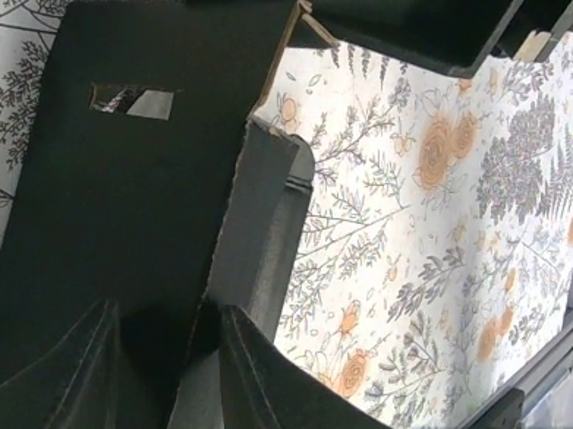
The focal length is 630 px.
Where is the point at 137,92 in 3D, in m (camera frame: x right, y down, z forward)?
(-0.039, -0.032, 0.161)

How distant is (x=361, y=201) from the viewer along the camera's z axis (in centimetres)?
34.1

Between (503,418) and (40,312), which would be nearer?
(40,312)

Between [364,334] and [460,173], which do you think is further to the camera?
[460,173]

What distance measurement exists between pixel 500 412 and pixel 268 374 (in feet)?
1.83

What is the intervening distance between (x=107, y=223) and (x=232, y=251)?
34 millimetres

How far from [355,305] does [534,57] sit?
0.20 m

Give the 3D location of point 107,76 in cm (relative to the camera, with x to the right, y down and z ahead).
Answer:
(-4.7, -3.6, 16.2)

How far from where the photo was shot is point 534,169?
0.56 metres

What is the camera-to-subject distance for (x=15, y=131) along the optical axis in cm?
17.3

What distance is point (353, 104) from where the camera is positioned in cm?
31.7

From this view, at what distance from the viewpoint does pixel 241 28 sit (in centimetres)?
14.5

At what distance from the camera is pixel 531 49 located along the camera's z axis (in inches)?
6.90

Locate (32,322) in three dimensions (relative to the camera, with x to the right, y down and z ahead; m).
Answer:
(-0.069, 0.029, 0.162)

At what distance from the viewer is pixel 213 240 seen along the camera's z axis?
13.8 cm

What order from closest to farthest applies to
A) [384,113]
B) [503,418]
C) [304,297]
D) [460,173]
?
[304,297]
[384,113]
[460,173]
[503,418]

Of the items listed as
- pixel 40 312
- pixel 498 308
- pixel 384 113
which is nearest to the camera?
pixel 40 312

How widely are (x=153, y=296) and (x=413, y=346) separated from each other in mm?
317

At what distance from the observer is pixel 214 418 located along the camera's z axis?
15.3cm

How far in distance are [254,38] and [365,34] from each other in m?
0.04

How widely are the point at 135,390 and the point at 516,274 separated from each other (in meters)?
0.49

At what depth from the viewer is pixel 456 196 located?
0.44 m

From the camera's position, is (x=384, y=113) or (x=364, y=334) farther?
(x=364, y=334)
